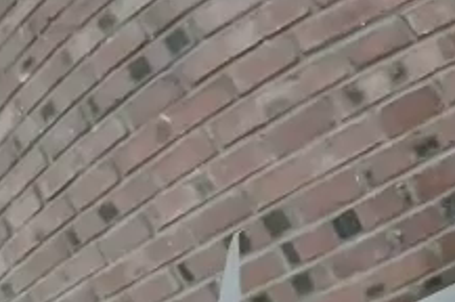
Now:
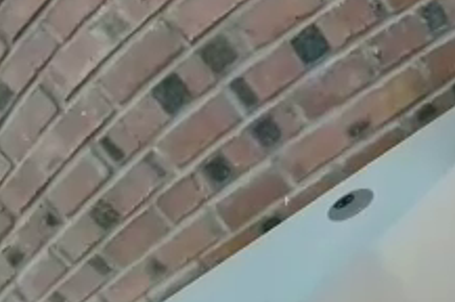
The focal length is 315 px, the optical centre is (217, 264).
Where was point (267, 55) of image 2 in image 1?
[312, 229]
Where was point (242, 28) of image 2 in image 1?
[297, 206]
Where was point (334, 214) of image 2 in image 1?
out of view
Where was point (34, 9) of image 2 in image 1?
[145, 156]
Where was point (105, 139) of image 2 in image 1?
[182, 265]
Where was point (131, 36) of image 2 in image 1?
[215, 196]
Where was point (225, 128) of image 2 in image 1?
[272, 276]
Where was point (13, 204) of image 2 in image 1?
[100, 290]
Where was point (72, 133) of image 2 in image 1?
[158, 254]
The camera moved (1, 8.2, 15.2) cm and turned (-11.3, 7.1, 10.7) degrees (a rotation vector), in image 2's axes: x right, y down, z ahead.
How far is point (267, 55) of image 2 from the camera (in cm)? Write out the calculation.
In image 1: (312, 229)
Lens distortion: too large to triangulate
Estimated depth ≈ 35.6 cm
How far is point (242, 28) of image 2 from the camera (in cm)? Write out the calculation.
In image 1: (297, 206)
Lens distortion: too large to triangulate
Estimated depth ≈ 34.0 cm
